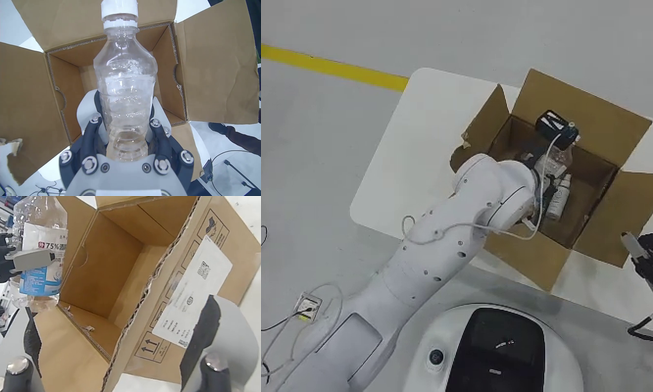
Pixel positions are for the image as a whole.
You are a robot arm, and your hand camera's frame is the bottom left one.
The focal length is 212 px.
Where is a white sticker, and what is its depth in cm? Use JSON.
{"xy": [192, 292], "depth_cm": 23.5}
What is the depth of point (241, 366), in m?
0.078
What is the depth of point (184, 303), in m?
0.233
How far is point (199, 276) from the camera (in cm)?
23.2
